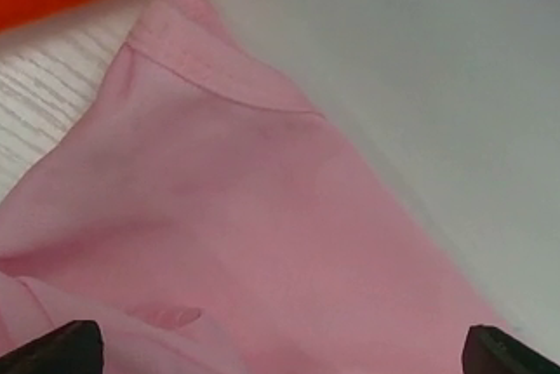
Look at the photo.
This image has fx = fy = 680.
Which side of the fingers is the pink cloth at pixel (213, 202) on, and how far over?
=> Maybe 24 millimeters left.
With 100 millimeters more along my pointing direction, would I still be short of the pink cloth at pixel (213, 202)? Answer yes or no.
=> no
